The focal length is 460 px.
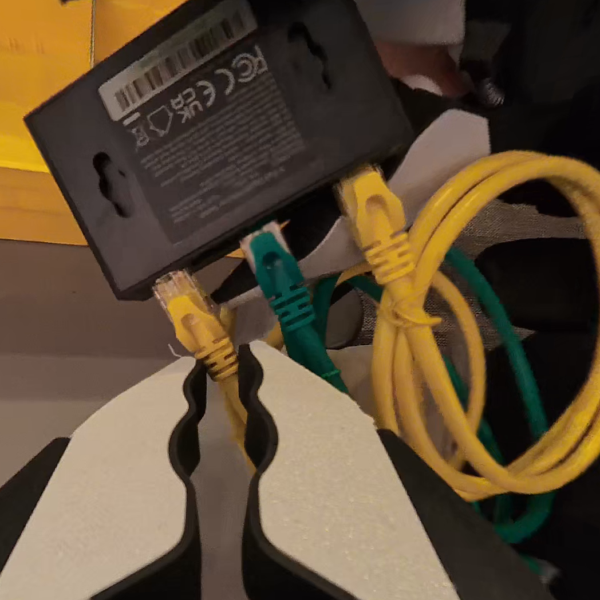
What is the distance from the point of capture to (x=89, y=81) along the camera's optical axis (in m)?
0.122

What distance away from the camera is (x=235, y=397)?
0.427 feet

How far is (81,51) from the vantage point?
426 millimetres

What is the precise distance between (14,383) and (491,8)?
323mm

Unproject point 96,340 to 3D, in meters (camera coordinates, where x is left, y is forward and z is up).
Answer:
(0.159, 0.334, -0.033)

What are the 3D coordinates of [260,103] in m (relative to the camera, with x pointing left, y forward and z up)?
(0.012, 0.125, 0.046)

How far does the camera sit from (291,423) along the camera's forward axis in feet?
0.306

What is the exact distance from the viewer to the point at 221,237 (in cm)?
12.5

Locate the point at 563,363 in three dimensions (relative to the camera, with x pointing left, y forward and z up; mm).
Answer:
(-189, 377, -54)

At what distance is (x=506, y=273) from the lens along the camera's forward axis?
0.417 m

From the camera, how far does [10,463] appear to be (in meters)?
0.275

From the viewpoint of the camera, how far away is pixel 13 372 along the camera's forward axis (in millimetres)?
302

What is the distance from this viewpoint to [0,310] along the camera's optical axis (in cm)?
31.7
